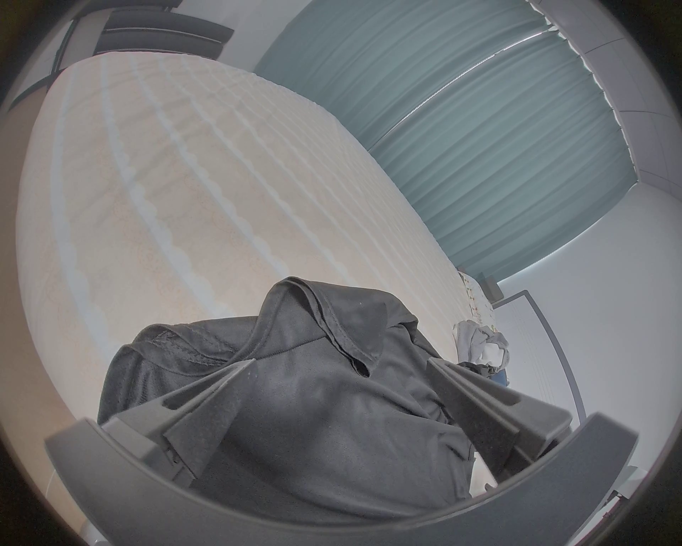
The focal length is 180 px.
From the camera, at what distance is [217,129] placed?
0.676ft

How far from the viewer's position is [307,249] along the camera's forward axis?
22.9cm

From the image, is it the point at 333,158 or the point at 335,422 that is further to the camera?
the point at 333,158

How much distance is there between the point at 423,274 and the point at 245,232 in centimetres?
51.1

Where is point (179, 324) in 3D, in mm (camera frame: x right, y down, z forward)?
(-103, 33, 93)

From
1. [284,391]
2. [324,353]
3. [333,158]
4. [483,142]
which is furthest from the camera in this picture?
[483,142]

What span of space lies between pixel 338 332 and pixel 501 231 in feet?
6.02

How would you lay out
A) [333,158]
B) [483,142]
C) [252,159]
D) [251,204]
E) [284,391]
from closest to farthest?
[284,391]
[251,204]
[252,159]
[333,158]
[483,142]

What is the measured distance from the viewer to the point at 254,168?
229mm

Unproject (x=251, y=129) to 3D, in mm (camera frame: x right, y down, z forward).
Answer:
(-162, -262, 265)

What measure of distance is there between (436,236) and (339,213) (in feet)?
4.91

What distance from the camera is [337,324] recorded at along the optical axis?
0.19m

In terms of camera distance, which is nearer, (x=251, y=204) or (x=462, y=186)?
(x=251, y=204)

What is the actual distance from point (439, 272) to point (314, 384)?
0.77 metres

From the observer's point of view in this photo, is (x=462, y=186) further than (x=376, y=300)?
Yes

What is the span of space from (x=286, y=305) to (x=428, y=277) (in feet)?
1.73

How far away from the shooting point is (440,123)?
1072 millimetres

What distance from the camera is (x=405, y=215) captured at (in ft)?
2.68

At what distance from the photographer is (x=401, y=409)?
0.20 meters

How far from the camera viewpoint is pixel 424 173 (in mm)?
1319

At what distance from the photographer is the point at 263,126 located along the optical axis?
300 millimetres

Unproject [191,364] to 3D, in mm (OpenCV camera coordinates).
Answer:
(-92, 57, 88)

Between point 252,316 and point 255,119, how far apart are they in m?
0.40
